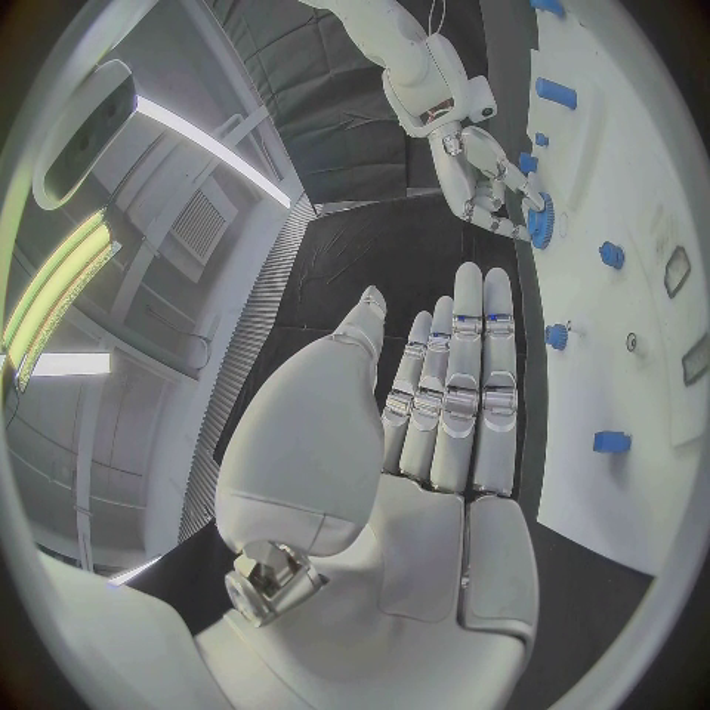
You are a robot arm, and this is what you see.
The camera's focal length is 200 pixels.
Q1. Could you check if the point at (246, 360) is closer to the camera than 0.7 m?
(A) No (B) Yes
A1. A

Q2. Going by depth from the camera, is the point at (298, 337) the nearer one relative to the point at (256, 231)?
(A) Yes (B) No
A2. A

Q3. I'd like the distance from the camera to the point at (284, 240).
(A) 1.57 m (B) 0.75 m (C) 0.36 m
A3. A

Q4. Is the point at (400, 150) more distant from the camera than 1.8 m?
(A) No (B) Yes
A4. A

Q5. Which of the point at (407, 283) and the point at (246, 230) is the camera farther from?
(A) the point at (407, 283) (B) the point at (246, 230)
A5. B

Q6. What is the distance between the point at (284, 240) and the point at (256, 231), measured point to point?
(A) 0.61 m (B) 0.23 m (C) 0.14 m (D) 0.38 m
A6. A

